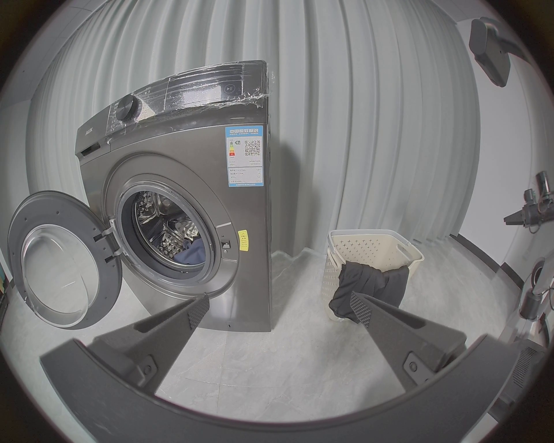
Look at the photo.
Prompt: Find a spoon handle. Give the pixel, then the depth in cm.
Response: I can't answer that: there isn't a spoon handle in the photo.

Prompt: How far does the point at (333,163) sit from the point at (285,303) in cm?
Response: 78.6 centimeters.

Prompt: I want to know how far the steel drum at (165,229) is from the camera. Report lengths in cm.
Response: 63.8 centimeters.

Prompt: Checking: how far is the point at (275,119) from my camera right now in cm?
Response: 68.9 centimeters.

